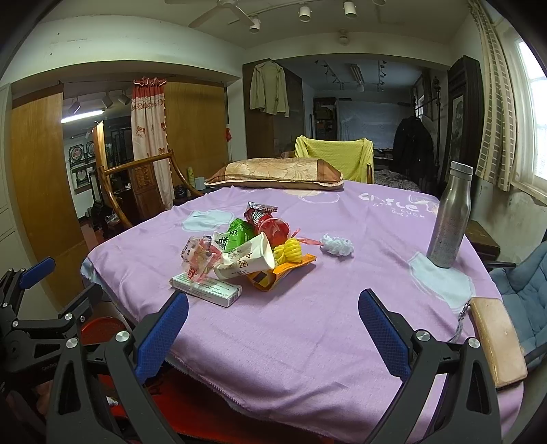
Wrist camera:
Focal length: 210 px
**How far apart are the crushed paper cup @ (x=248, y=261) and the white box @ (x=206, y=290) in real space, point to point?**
Looks like 3.0 inches.

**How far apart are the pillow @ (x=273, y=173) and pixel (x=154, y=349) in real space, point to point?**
Looks like 33.8 inches.

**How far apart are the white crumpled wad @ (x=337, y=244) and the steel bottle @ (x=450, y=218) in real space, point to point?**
Looks like 9.4 inches.

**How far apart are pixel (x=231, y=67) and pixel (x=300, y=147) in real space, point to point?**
Looks like 69.3 inches.

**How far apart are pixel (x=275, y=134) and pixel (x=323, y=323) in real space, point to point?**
Looks like 104.4 inches.

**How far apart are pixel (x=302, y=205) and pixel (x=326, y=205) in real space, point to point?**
Looks like 3.0 inches.

